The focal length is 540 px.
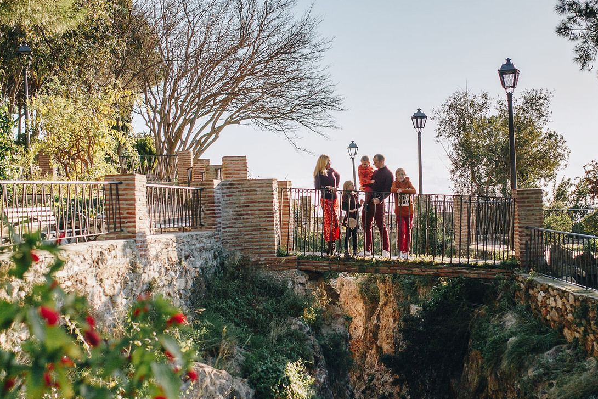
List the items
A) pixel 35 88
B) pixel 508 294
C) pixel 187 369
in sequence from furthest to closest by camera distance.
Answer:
pixel 35 88
pixel 508 294
pixel 187 369

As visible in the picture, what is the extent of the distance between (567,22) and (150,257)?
8.76m

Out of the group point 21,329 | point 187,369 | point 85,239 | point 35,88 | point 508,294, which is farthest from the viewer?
point 35,88

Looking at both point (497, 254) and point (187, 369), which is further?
point (497, 254)

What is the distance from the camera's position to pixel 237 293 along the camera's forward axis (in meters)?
10.9

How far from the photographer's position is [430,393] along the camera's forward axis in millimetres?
12560

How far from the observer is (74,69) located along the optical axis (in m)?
22.7

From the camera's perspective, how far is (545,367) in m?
8.08

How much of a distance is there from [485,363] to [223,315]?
500cm

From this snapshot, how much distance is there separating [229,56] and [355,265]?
14791mm

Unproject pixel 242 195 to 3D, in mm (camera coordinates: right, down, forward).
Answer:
(-1191, -85, 12049)

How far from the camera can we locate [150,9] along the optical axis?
23.5m

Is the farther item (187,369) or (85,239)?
(85,239)

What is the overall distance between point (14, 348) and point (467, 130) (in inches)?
868

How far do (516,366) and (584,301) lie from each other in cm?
174

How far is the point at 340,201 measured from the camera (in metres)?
11.6

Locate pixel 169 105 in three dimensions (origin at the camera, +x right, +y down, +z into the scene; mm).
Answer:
(-5492, -4046, 24104)

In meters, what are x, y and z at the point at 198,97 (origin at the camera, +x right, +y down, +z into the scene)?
(-4.26, -4.38, 23.99)

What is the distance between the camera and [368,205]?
1129 cm

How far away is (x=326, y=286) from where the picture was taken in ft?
44.2

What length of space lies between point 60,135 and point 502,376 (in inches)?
468

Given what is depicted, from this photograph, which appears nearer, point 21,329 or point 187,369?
point 187,369

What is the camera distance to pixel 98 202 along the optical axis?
902 cm
